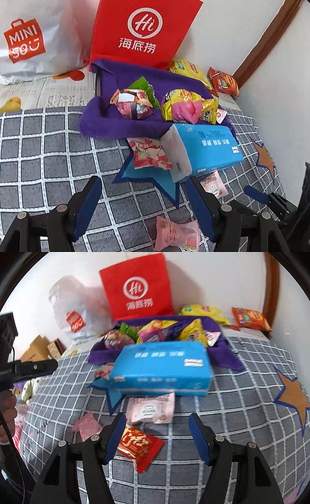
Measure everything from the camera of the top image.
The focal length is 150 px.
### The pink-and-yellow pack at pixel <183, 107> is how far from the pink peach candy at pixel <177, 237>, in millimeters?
Approximately 216 mm.

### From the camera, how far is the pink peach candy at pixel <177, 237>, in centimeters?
It's roughly 15.2 cm from the lens.

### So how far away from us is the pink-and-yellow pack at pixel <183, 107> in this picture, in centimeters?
Somewhere near 27.4 cm.

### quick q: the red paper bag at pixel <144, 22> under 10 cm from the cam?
No.

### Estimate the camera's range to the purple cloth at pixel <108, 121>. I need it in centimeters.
The camera is 21.7 cm from the purple cloth at pixel <108, 121>.

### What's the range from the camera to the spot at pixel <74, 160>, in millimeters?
I'd estimate 192 mm.

